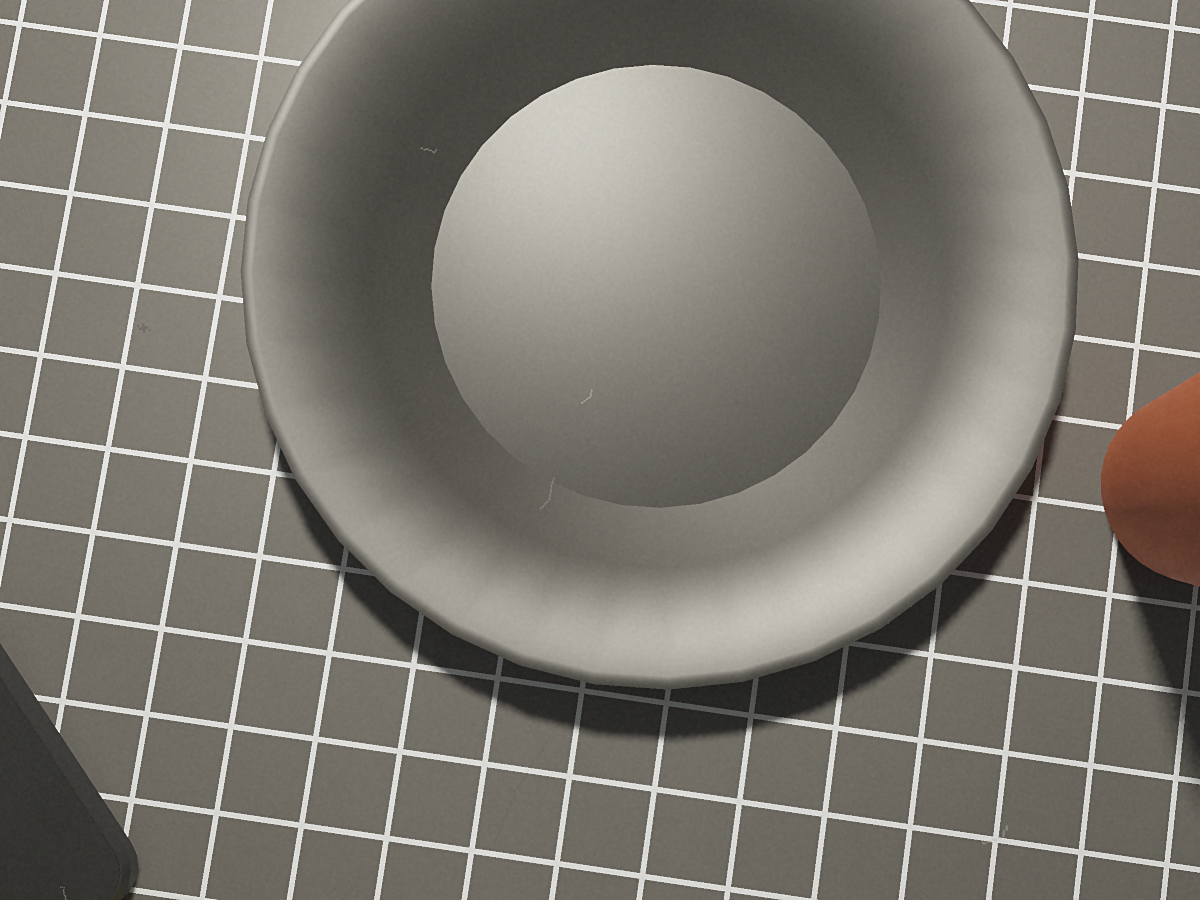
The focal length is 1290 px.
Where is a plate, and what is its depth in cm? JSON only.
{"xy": [660, 316], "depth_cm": 33.0}
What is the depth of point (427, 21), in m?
0.323
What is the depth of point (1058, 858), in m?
0.322
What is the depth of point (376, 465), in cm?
31.5
